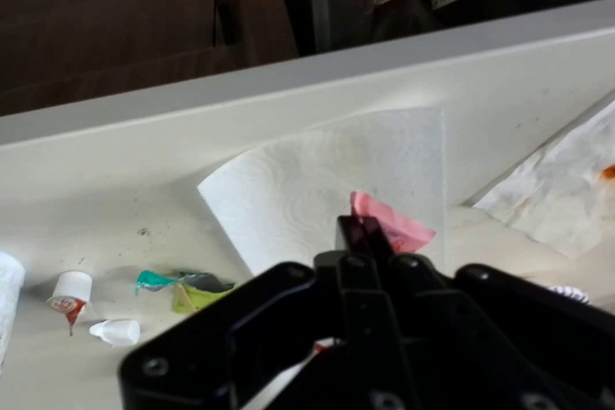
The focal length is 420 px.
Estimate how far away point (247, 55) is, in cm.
32.6
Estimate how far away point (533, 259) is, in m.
0.440
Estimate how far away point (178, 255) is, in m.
0.377
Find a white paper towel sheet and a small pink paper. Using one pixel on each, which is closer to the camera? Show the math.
White paper towel sheet: at (274, 193), depth ~ 33.2 cm
Small pink paper: at (410, 235), depth ~ 16.8 cm
Compare the depths: 16.8 < 33.2
Closer to the camera: small pink paper
